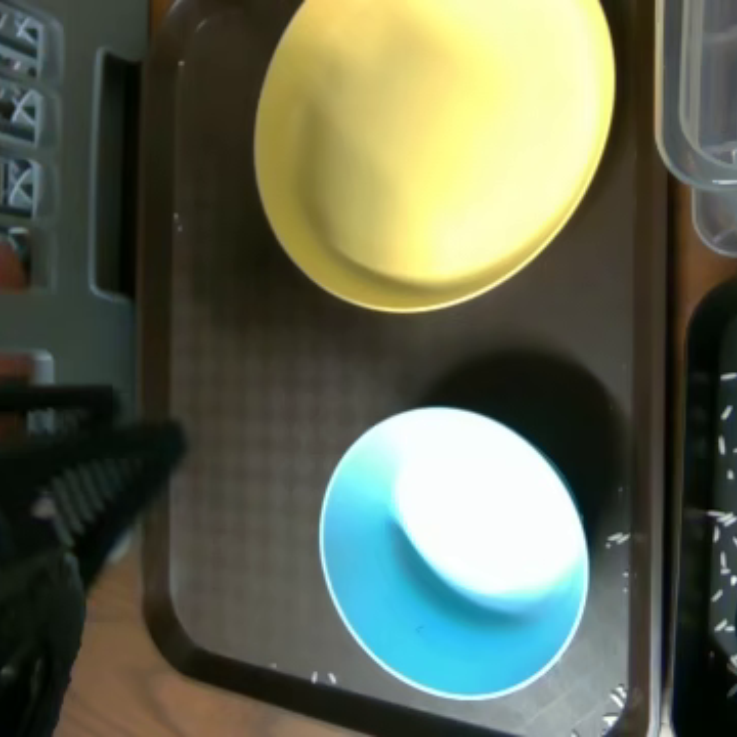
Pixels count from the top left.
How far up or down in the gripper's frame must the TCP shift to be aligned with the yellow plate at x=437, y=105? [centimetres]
up 5.2 centimetres
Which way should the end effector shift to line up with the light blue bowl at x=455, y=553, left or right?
right
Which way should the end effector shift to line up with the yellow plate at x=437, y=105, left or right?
right
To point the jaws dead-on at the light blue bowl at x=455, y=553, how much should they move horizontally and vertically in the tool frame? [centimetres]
right 2.5 centimetres and down 14.5 centimetres
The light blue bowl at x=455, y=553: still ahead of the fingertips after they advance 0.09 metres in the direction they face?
yes
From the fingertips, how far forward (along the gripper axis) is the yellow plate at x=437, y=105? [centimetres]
27.8 centimetres
